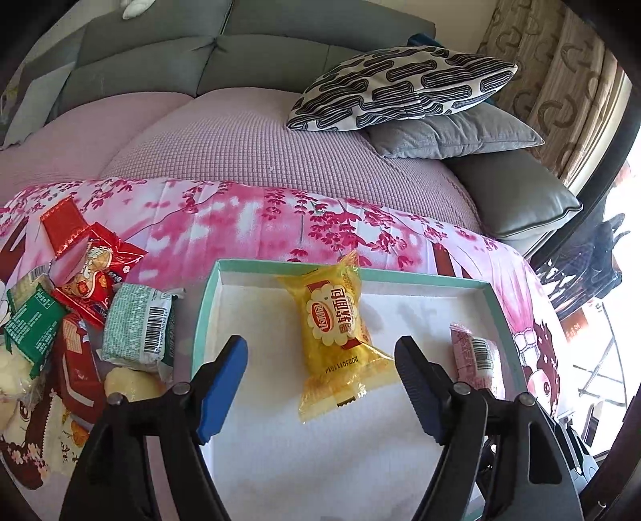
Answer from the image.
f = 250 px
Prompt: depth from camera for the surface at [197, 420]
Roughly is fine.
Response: 0.06m

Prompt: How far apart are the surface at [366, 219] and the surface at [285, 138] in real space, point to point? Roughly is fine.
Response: 0.20m

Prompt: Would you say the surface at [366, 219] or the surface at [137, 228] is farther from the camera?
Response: the surface at [366, 219]

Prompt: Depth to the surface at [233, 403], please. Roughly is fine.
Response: 0.14m

